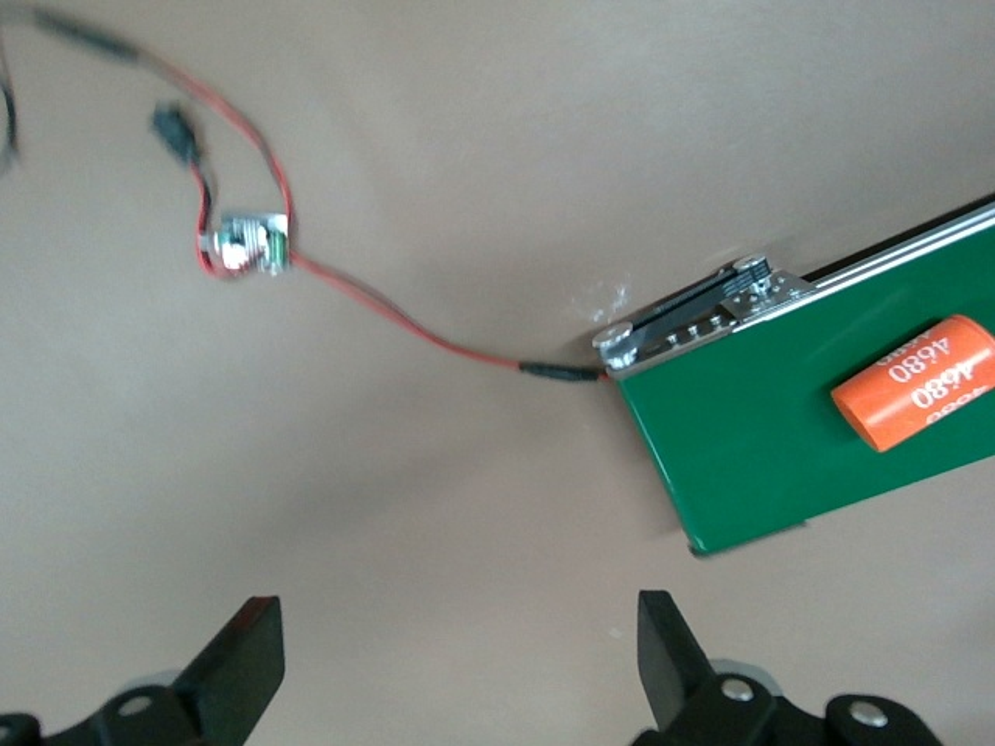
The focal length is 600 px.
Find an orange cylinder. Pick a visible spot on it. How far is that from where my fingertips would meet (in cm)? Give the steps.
Where the fingertips would meet: at (464, 607), depth ≈ 16.4 cm
Orange cylinder: at (941, 369), depth ≈ 35.0 cm
Forward = object depth - fingertip depth = 35.0 - 16.4 = 18.6 cm
Right of the fingertips ≈ 26.8 cm
Down from the fingertips ≈ -6.8 cm
Straight-line distance = √(forward² + right² + down²) = √(18.6² + 26.8² + (-6.8)²) = 33.3 cm
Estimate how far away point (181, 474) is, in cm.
52.0
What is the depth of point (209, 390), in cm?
48.9
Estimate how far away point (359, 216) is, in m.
0.43
